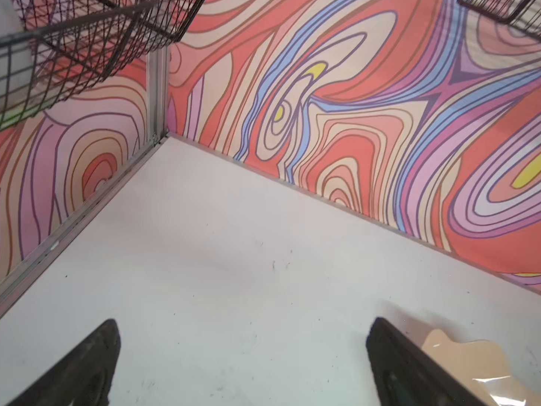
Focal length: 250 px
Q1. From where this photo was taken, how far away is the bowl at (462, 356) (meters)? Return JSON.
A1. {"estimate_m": 0.411}

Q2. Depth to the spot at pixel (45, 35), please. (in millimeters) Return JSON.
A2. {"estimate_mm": 95}

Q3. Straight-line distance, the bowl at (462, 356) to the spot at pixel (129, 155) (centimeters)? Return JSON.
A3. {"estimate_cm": 68.7}

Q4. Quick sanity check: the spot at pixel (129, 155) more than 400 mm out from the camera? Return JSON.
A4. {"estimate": true}

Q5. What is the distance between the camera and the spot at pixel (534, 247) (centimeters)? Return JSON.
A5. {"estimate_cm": 62.4}

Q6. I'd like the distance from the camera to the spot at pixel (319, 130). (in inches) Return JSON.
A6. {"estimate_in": 21.3}

